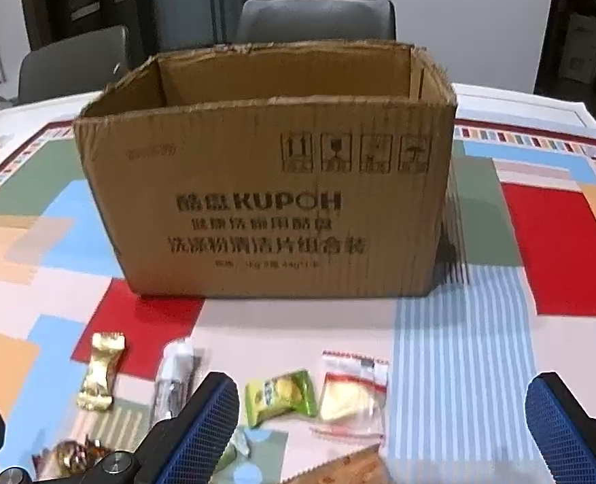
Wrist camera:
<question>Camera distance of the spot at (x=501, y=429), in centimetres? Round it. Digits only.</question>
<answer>21</answer>
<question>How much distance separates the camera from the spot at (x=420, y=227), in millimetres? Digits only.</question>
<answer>251</answer>
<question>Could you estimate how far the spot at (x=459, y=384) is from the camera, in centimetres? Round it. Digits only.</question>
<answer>24</answer>
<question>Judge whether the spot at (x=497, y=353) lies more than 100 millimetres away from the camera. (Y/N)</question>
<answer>Y</answer>
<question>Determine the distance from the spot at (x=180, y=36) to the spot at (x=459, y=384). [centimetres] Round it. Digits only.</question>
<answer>172</answer>
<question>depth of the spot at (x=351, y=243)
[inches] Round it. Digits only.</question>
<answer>10</answer>
